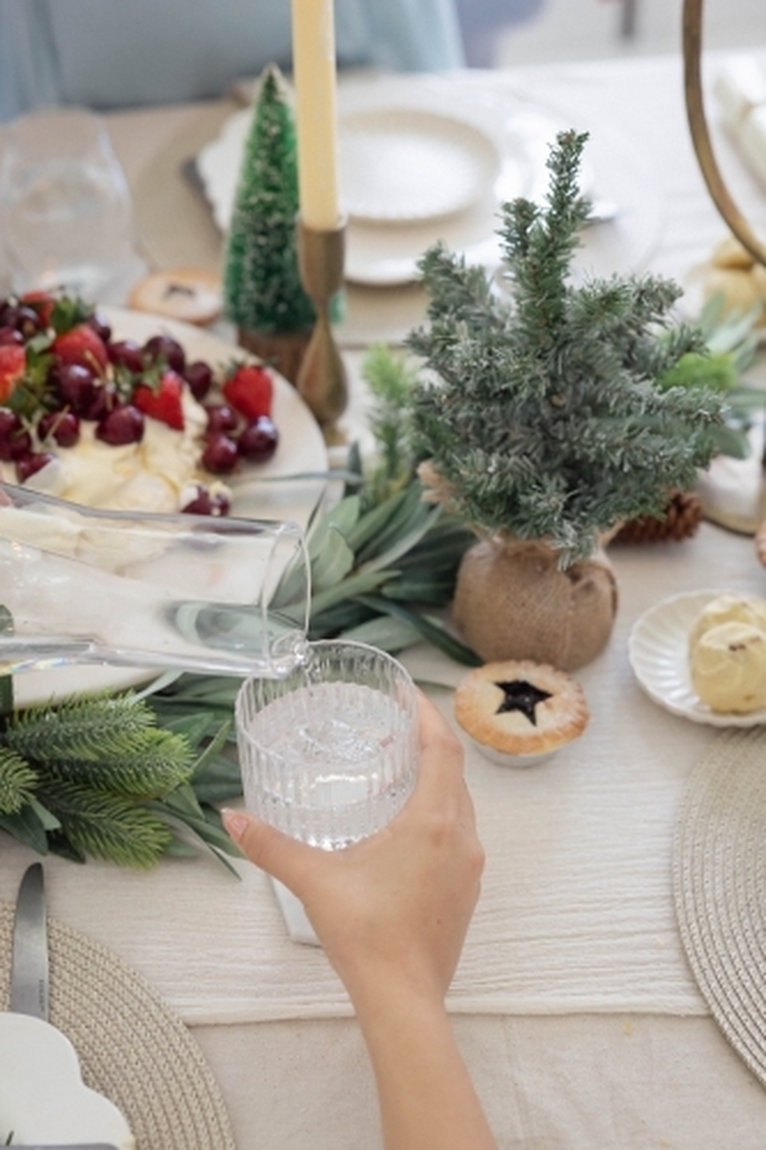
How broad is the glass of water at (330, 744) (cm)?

8.8 cm

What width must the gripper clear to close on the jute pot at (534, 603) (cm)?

8.4 cm

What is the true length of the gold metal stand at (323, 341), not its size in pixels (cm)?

11.6 cm

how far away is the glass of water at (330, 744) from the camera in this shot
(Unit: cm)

100.3 cm

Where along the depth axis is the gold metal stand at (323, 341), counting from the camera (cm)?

126.9 cm

